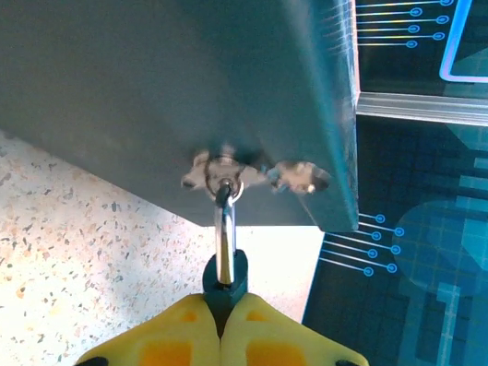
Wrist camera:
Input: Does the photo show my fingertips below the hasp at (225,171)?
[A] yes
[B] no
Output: [A] yes
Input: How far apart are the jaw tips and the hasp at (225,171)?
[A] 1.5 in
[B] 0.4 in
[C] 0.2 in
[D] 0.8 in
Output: [A] 1.5 in
